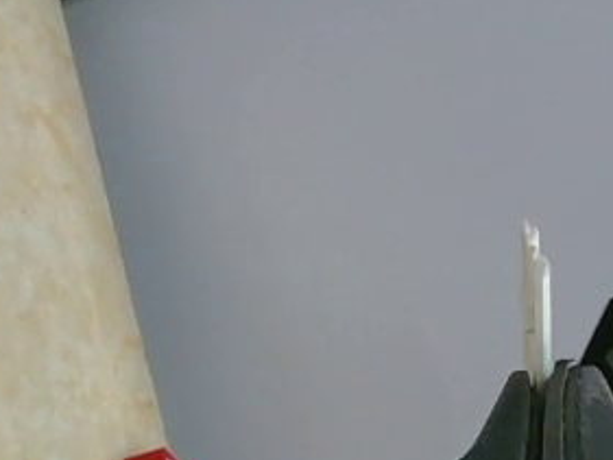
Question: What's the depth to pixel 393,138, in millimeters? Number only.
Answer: 852

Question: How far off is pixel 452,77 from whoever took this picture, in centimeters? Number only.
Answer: 84.3

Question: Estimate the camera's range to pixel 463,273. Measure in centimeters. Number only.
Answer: 81.5

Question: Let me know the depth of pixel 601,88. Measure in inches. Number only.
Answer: 31.5

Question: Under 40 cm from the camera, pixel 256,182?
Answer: No.

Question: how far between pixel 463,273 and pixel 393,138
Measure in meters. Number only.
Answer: 0.137

